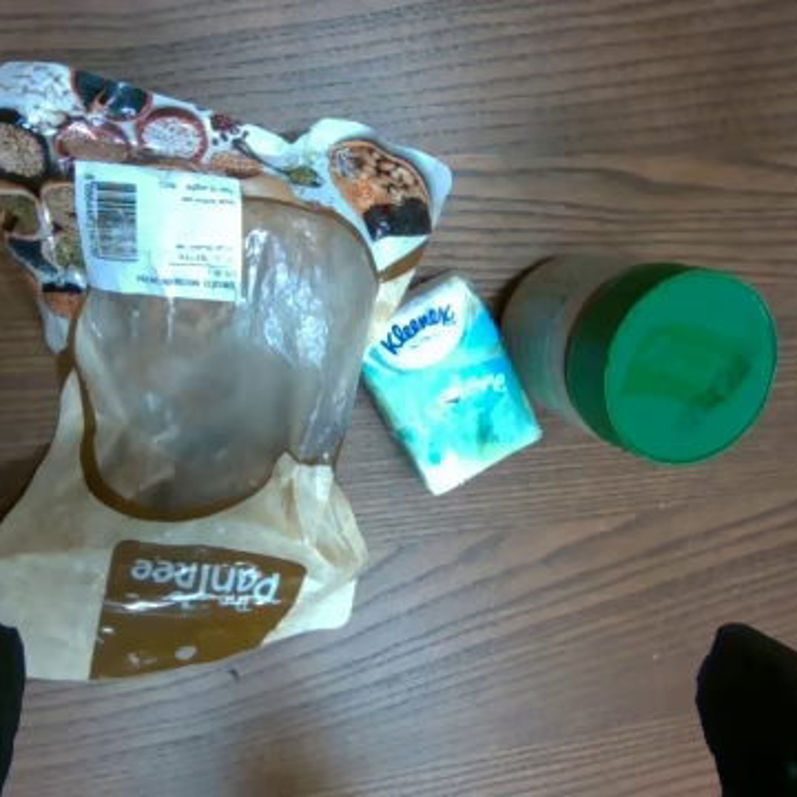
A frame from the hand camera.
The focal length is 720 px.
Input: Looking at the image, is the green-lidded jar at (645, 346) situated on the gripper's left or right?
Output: Should be right.
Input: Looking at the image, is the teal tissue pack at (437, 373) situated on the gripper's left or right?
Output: Should be right.
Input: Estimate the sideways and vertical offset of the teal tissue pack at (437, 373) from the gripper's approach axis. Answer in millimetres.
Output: The gripper should go 31 millimetres to the right and 39 millimetres down.
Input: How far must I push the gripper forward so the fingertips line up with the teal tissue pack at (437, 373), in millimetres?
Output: Still 181 millimetres.
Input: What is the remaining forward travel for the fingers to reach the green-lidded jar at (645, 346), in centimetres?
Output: 14.3 centimetres in the pointing direction.
